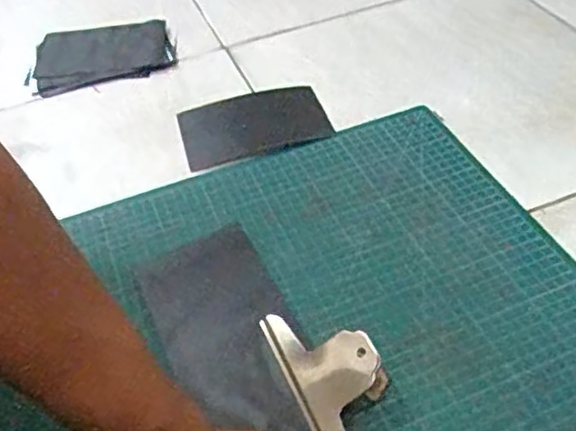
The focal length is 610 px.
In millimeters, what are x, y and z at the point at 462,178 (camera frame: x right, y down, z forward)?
(168, -36, 592)

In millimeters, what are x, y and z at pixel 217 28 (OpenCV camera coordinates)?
(-94, -252, 824)

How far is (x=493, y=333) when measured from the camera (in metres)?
0.469

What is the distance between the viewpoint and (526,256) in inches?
20.42

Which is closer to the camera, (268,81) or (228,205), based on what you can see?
(228,205)

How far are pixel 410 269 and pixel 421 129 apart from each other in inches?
7.10

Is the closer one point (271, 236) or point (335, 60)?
point (271, 236)

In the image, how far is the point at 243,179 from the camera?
0.613 meters

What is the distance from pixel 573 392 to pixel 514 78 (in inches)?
15.67

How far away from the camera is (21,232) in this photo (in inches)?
12.10

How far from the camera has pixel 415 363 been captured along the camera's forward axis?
18.09 inches

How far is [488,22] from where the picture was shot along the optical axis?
0.795 meters

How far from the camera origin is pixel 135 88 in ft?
2.402

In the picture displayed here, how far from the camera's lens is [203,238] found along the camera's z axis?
1.839 feet

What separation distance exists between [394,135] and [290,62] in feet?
0.615

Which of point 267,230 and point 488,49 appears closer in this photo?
point 267,230

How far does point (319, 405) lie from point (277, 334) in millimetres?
64

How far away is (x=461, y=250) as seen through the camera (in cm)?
53.1

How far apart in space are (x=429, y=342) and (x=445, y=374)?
0.028m

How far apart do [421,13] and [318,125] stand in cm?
29.6

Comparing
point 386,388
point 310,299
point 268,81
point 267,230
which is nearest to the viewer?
point 386,388

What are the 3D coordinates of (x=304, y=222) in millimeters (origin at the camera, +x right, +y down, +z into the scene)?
(16, 6, 567)

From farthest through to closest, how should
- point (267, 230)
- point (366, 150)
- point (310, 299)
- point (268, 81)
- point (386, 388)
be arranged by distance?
point (268, 81) → point (366, 150) → point (267, 230) → point (310, 299) → point (386, 388)
